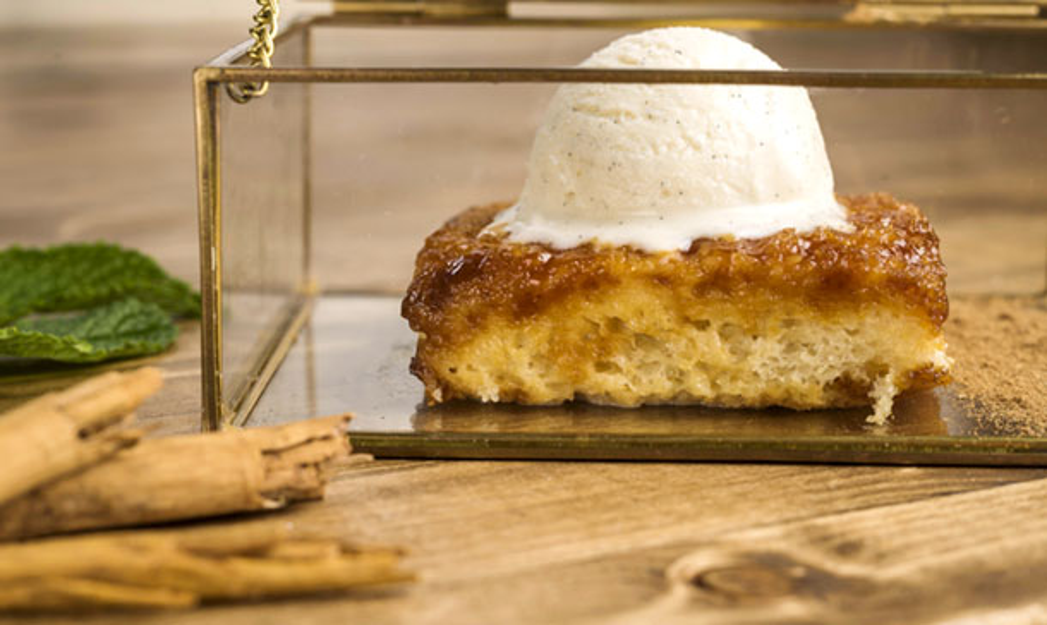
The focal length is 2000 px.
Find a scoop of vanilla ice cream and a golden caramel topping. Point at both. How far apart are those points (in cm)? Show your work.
Scoop of vanilla ice cream: pixel (673, 155), depth ≈ 35.1 cm
Golden caramel topping: pixel (692, 277), depth ≈ 33.8 cm
Offset across the image ≈ 2.2 cm
Depth offset = 35.1 - 33.8 = 1.3 cm
Distance = √(offset across the image² + depth offset²) = √(2.2² + 1.3²) = 2.6 cm
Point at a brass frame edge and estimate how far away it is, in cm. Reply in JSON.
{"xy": [210, 244], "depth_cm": 32.6}
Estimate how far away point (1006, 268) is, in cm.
43.6
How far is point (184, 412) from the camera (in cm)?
35.4
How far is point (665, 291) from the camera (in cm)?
34.0
